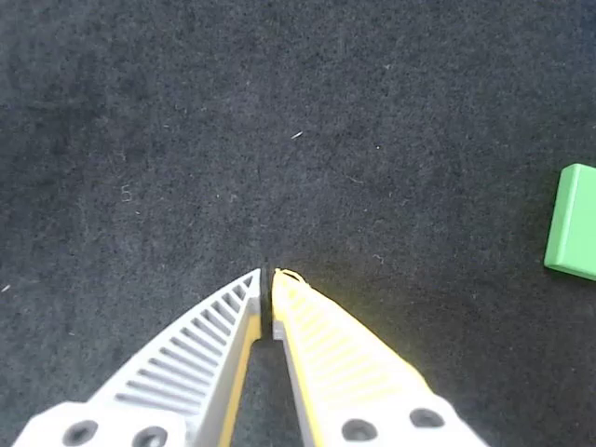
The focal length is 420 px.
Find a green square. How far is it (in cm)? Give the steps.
Location: (573, 222)
Edge pixels: (569, 166), (569, 273)
Size in the image = 273 − 166 = 107 px
Real size ≈ 3.5 cm
Distance from the camera = focal length × real size / size in the image = 420 × 3.5 / 107 = 13.7 cm
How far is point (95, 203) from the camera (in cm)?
14.9
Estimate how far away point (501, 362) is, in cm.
13.5
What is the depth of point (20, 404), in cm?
13.9
